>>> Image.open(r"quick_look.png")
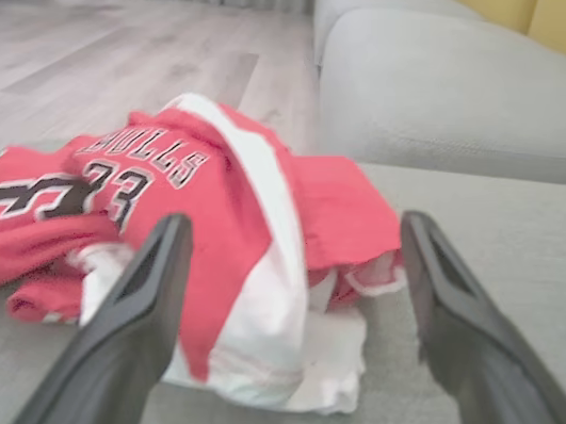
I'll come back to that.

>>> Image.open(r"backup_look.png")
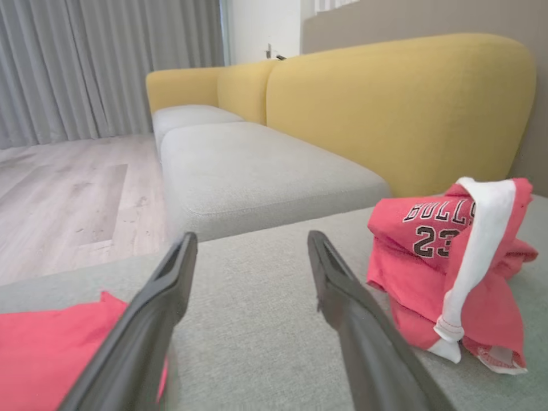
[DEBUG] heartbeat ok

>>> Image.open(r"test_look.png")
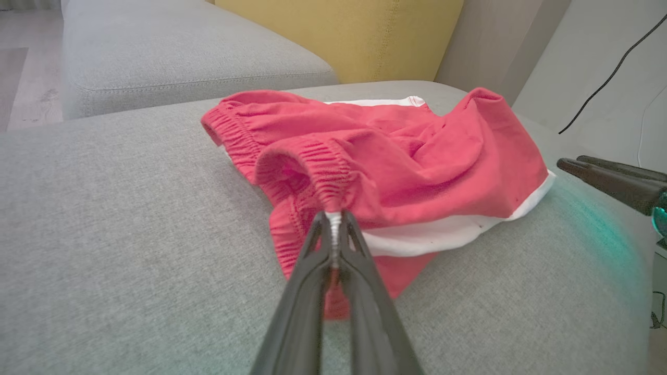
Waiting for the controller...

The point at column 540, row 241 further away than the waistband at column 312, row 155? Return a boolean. true
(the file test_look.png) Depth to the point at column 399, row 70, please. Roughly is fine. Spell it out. two feet
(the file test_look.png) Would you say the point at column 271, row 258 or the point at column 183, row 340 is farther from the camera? the point at column 271, row 258
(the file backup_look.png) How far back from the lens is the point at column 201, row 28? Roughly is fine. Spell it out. ten feet
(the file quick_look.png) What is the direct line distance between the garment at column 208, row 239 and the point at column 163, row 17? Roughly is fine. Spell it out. ten feet
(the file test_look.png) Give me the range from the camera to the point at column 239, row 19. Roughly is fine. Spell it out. three feet
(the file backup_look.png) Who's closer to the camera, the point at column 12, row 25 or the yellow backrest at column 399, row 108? the yellow backrest at column 399, row 108
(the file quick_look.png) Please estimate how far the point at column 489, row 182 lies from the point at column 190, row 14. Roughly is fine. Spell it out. ten feet
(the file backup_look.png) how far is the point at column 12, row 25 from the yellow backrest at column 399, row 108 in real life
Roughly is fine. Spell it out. twelve feet
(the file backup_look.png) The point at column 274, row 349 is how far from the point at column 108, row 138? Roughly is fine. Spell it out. eleven feet
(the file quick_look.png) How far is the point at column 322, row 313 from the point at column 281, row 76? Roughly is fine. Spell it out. six feet
